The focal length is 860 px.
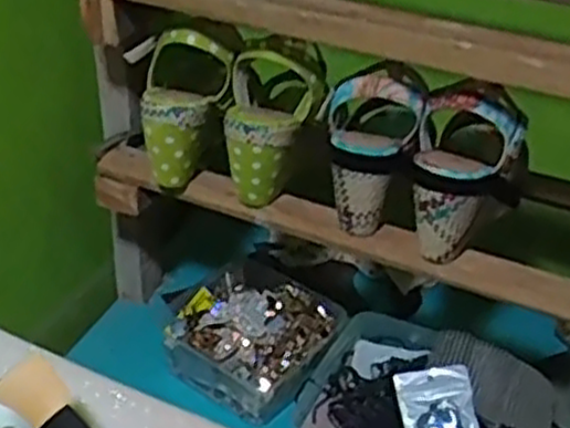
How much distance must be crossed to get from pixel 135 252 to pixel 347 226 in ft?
1.094

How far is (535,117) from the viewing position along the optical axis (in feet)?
2.334

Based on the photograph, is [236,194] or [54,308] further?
[54,308]

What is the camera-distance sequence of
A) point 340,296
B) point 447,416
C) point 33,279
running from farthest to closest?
point 340,296 → point 33,279 → point 447,416

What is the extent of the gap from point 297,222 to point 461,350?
9.72 inches

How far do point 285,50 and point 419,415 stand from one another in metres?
0.361

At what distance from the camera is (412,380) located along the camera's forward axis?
0.826m

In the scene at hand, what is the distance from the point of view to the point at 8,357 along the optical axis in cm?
74.1

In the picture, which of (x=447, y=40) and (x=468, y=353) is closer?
(x=447, y=40)

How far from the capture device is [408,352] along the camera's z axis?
92.6 cm

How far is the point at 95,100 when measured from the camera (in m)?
0.854

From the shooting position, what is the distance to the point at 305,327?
90.7 centimetres

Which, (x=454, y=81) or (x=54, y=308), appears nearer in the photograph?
(x=454, y=81)

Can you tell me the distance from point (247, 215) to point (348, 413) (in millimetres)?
222

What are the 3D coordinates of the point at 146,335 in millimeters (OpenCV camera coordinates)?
(-149, 131, 915)

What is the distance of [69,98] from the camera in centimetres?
82.1

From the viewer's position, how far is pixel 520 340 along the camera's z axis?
1.001m

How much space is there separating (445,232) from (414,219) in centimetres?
3.4

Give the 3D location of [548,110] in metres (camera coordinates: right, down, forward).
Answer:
(0.204, -0.080, 0.682)

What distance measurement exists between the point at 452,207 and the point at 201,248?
0.521m

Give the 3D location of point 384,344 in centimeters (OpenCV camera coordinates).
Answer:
(11.0, 14.4, 95.1)

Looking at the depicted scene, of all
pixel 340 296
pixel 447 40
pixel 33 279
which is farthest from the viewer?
pixel 340 296

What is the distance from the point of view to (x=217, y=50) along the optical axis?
719 mm
